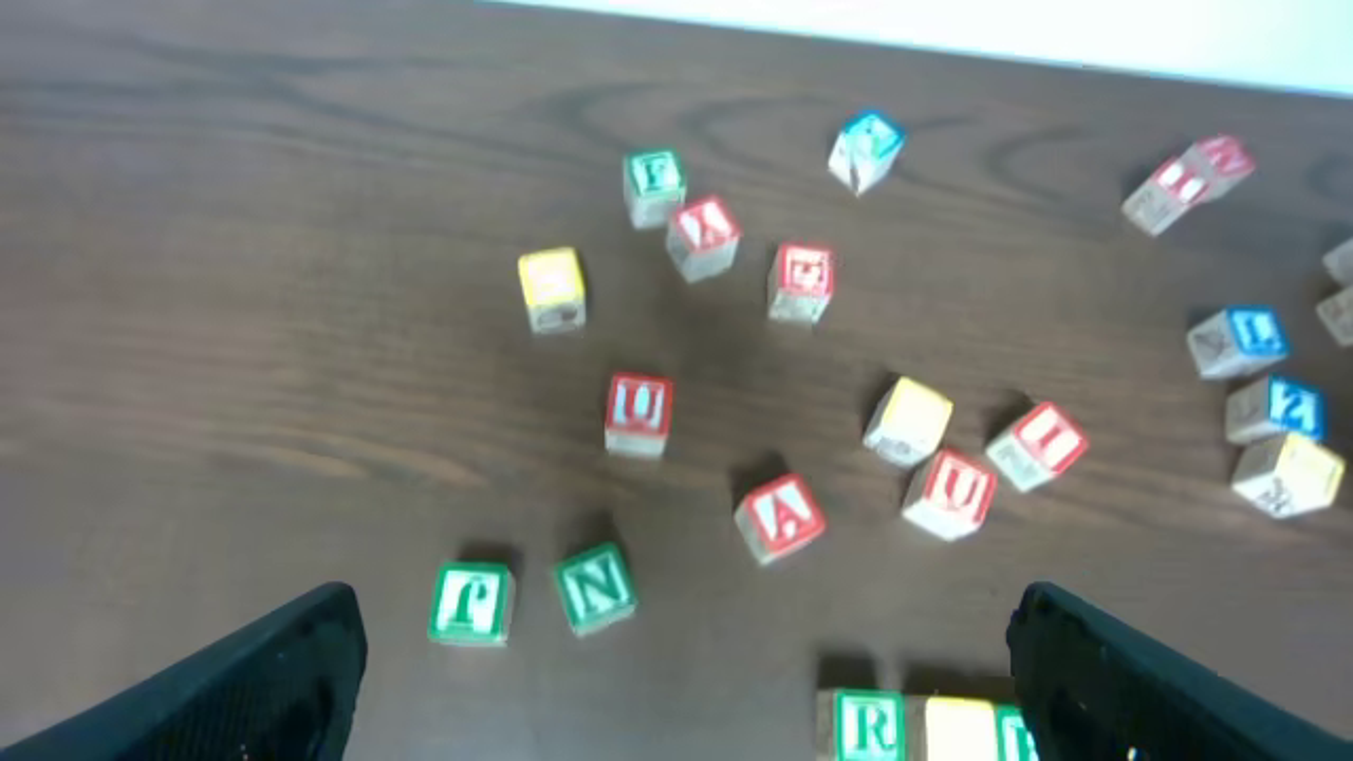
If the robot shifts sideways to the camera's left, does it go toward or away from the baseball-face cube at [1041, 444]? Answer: away from
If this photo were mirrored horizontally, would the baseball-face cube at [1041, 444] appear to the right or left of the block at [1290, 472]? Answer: right
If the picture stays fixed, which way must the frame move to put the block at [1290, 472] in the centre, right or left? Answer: right
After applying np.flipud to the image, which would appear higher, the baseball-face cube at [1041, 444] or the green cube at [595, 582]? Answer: the green cube
